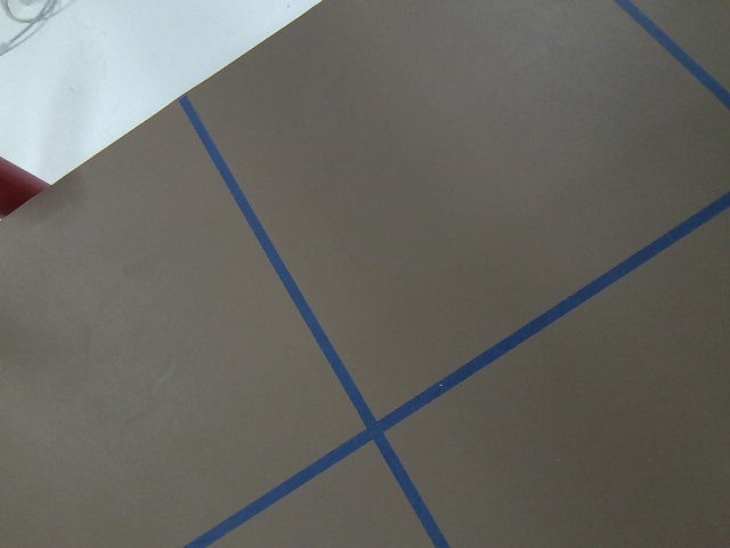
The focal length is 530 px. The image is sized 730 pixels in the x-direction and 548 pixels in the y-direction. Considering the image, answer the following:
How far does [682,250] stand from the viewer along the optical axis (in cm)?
42.1

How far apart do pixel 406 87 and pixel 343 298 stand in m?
0.212

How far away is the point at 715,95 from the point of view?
44.7 centimetres

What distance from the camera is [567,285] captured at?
0.432 meters

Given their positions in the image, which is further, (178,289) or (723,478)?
(178,289)

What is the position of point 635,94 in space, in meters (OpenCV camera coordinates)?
(0.236, -0.159, 0.461)

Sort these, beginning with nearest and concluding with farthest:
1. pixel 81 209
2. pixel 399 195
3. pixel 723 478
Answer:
pixel 723 478
pixel 399 195
pixel 81 209

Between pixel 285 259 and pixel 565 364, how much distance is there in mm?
255

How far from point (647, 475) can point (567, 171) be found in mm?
248

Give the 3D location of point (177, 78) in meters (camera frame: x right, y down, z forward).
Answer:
(-0.225, -0.238, 0.636)

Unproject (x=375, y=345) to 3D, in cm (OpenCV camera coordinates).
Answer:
(0.9, 5.9, 45.1)

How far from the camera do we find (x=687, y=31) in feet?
1.528

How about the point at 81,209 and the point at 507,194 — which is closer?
the point at 507,194

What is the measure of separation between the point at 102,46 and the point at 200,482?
21.79 inches

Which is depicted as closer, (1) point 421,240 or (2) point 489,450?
(2) point 489,450

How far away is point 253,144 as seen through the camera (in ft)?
1.718

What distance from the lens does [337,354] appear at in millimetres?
456

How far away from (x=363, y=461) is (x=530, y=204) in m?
0.257

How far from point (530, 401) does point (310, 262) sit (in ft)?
0.725

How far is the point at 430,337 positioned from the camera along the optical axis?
0.444 m

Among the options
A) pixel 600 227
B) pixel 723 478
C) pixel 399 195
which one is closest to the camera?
pixel 723 478

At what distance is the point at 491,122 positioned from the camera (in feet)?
1.577

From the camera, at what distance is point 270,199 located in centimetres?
50.5
